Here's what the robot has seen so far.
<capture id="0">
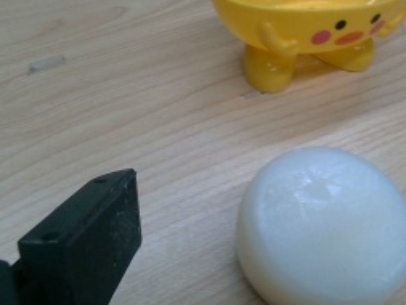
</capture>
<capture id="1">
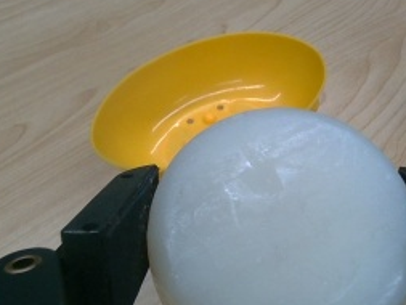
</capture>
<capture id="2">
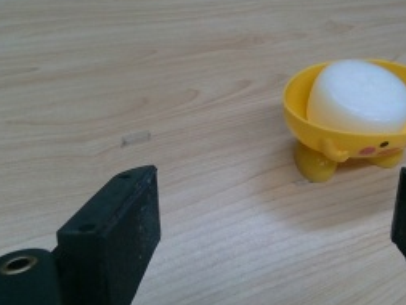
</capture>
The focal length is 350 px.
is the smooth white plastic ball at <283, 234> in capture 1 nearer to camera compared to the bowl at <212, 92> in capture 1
yep
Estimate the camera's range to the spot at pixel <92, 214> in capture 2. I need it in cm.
7 cm from the camera.
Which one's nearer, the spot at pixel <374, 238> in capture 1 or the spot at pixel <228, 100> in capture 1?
The spot at pixel <374, 238> in capture 1, I think.
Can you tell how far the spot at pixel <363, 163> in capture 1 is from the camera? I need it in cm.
It's 8 cm away.
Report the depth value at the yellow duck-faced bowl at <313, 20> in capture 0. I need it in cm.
The camera is 16 cm from the yellow duck-faced bowl at <313, 20> in capture 0.
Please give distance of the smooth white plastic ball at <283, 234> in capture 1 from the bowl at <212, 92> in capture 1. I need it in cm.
It comes to 15 cm.
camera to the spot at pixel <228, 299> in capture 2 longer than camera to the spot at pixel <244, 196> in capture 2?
nope
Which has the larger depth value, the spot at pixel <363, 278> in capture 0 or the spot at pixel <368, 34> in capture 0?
That would be the spot at pixel <368, 34> in capture 0.
